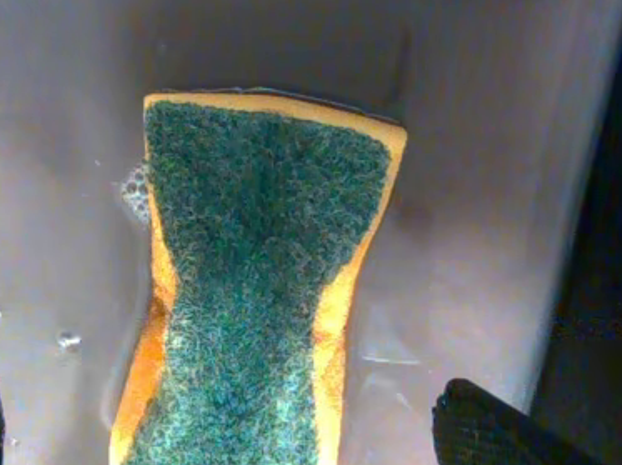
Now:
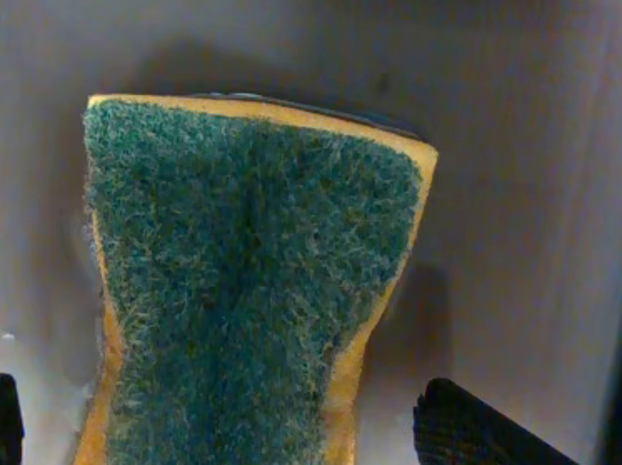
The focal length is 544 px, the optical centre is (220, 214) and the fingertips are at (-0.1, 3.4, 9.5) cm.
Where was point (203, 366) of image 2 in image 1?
[232, 296]
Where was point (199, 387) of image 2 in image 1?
[229, 311]
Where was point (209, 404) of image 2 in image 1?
[236, 323]
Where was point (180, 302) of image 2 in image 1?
[217, 249]
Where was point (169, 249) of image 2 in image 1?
[208, 210]
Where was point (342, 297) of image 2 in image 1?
[328, 245]
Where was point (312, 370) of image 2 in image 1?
[304, 297]
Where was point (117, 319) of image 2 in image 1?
[172, 261]
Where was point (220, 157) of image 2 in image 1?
[244, 142]
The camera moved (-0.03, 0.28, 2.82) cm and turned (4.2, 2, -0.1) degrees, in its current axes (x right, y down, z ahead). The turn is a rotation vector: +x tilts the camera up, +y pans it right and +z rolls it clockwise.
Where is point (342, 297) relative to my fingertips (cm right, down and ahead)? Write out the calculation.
Same point in image 1: (328, 245)
Lens distortion: small
With the camera's turn undone = (328, 245) rotated by (-4.2, -2, 0.1) degrees = (309, 285)
Disparity in x = 309 - 342 = -33 px
Pixels from centre = 309 - 220 = 89 px
Depth = (focal length · move right - pixels from centre · move ahead) / disparity = (544 · (-0.03) - 89 · 2.82) / (-33) = (-16.32 - 250.98) / (-33) = -267.3 / (-33) = 8.1 cm
Right of the camera = (x - centre x) · depth / focal length = (342 - 220) · 8.1 / 544 = 1.8 cm
Down from the camera = (y - centre y) · depth / focal length = (297 - 214) · 8.1 / 544 = 1.2 cm
Offset = (right, down, depth) - fingertips = (1.8, 1.2, 8.1) - (-0.1, 3.4, 9.5) = (1.9, -2.2, -1.4) cm
Between the fingers? no
